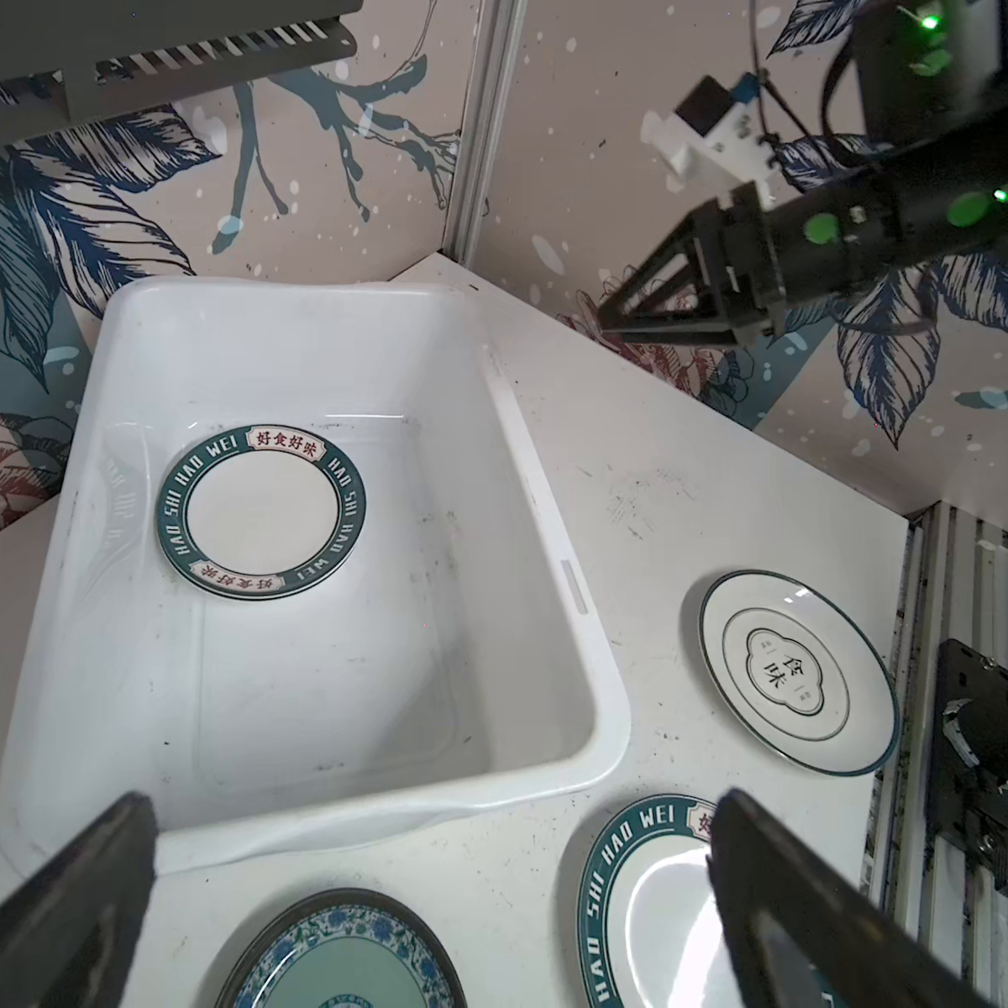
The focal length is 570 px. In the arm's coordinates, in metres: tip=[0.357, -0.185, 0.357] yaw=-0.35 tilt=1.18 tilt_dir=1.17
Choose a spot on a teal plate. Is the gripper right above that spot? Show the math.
Teal plate: at (347, 950)
Spot straight below the gripper: (357, 967)
Offset right in the image ≈ -0.006 m
Offset up in the image ≈ 0.007 m
Image right, in the arm's axes = (cos(yaw), sin(yaw)) = (cos(-0.35), sin(-0.35)) = (0.939, -0.343)
Image up, in the arm's axes = (-sin(yaw), cos(yaw)) = (0.343, 0.939)
Move = offset right × image right + offset up × image up = -0.006 × (0.939, -0.343) + 0.007 × (0.343, 0.939) = (-0.003, 0.009) m
Target = tip + move = (0.357, -0.185) + (-0.003, 0.009) = (0.354, -0.176) m
Length of the move = √((-0.003)² + 0.009²) = 0.009 m
Lined up (within 0.02 m)? 0.009 < 0.02, so yes
